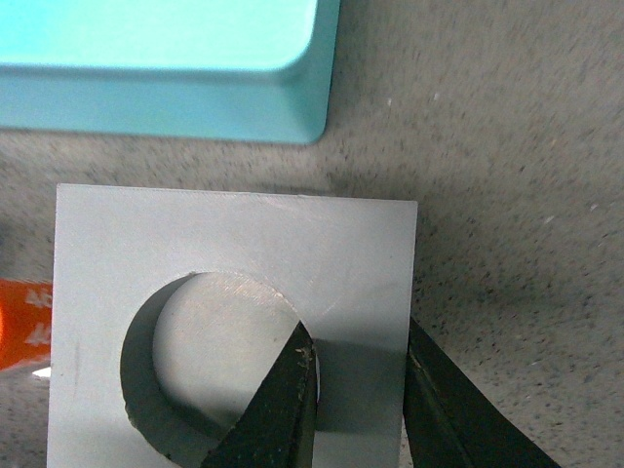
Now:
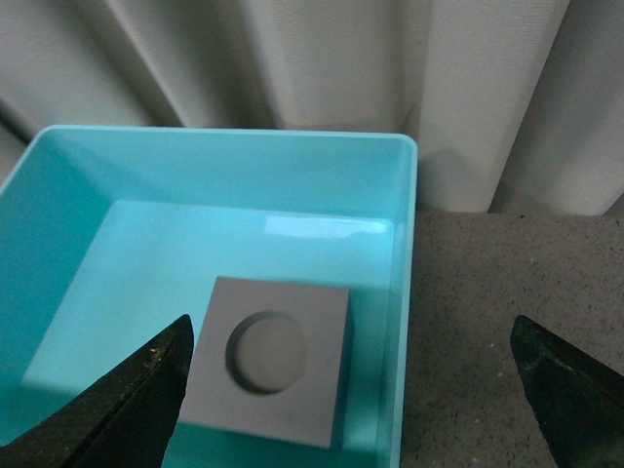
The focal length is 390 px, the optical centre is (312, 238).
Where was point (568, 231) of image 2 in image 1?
out of view
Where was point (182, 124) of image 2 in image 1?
out of view
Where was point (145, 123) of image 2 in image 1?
out of view
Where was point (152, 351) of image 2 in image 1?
on the gripper
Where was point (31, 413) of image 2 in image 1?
out of view
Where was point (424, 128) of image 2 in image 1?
out of view
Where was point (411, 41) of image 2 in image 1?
out of view
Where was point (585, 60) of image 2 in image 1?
out of view
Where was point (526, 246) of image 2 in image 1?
out of view
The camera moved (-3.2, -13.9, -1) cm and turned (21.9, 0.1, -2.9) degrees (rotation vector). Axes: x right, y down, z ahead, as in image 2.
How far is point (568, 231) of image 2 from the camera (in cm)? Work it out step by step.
In image 1: out of view, so can't triangulate
Depth by eye ≈ 33.0 cm
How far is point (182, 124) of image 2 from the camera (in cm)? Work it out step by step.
In image 1: out of view, so can't triangulate
Depth by eye ≈ 33.2 cm
